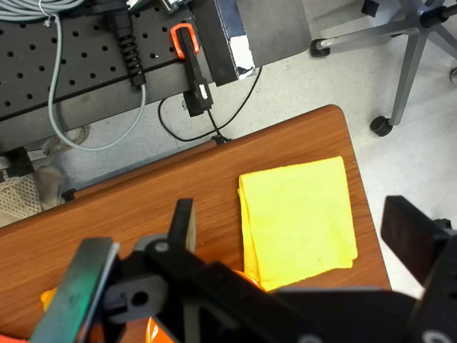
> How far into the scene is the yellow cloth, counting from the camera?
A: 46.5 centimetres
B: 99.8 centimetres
A: 46.5 centimetres
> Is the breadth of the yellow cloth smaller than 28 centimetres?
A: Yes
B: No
A: Yes
